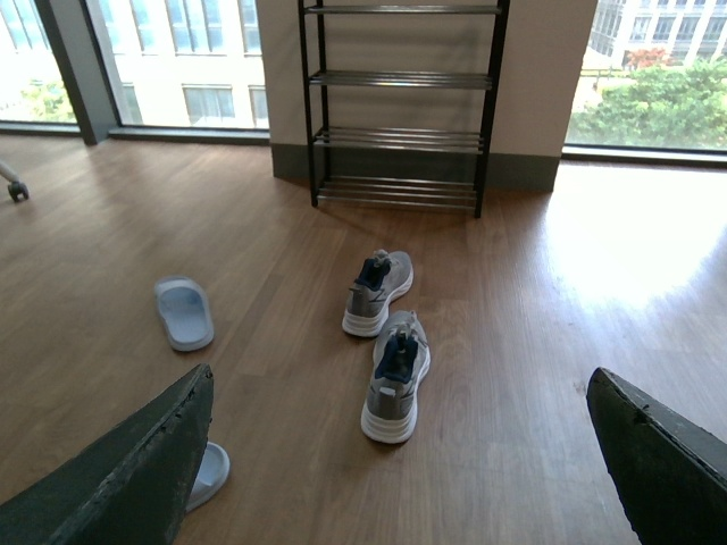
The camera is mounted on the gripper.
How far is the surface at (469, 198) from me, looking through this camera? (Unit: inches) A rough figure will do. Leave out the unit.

58

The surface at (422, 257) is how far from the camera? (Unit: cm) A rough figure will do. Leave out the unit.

115

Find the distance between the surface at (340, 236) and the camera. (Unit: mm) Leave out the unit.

1241

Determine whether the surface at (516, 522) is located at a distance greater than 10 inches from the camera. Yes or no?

Yes

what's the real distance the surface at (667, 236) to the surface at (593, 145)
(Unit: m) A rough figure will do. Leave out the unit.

0.73

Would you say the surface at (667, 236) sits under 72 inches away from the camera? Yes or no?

Yes

